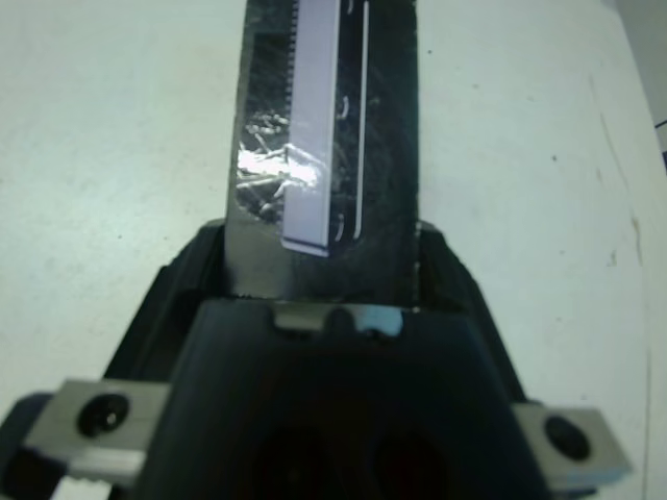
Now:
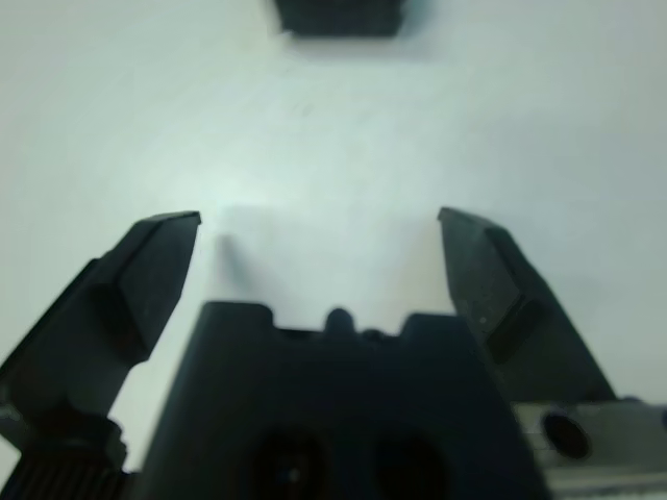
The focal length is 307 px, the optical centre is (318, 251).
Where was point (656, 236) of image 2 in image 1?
hidden
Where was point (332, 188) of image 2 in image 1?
hidden
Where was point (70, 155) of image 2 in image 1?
out of view
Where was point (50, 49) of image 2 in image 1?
out of view
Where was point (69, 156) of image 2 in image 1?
out of view
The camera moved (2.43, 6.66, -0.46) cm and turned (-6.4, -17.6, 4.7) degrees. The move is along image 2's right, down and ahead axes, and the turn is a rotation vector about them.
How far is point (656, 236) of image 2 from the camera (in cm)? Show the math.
Same point in image 1: hidden, so can't triangulate
Estimated depth ≈ 13.5 cm
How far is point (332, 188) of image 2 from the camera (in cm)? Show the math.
Same point in image 1: hidden, so can't triangulate
Estimated depth ≈ 14.2 cm
